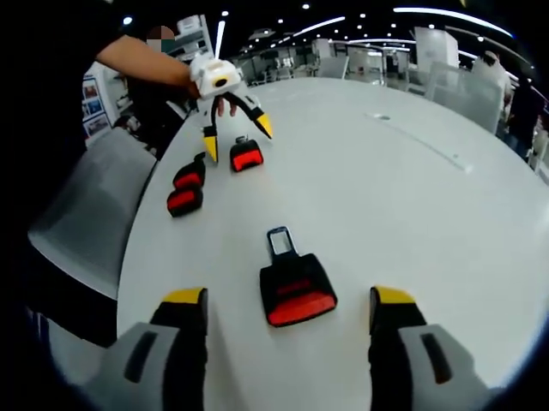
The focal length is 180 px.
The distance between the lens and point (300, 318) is 108mm.
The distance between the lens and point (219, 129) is 518mm.
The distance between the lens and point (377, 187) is 208mm.
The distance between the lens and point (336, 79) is 1057mm.
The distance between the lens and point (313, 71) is 3994mm.
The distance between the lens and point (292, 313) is 108mm.
